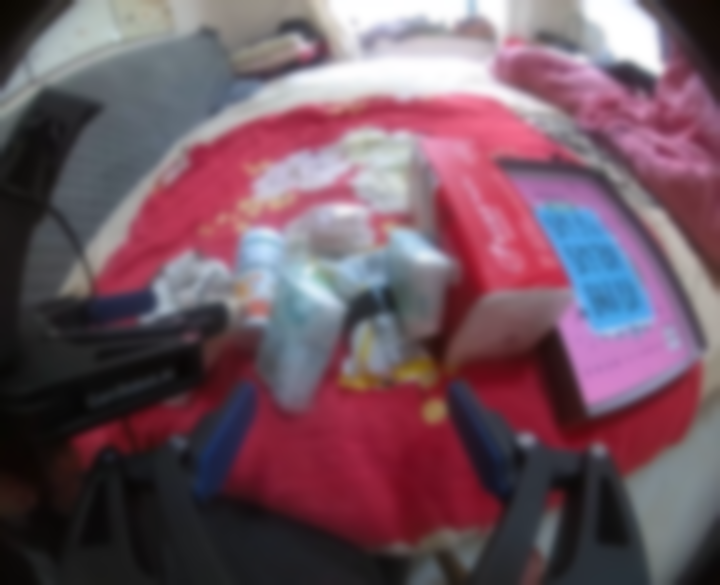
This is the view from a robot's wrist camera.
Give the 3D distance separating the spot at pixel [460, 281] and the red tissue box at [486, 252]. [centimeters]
~2.2cm
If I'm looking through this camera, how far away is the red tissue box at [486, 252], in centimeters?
~13.6cm
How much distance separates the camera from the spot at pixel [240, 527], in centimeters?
~12.8cm
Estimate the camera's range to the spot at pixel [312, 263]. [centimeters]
~21.3cm
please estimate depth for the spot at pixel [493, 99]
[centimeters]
~48.4cm
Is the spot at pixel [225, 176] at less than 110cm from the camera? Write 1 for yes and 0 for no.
1
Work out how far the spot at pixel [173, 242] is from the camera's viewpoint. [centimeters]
~33.9cm
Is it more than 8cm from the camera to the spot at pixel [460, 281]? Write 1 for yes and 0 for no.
1
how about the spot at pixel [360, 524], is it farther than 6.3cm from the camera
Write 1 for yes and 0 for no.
1
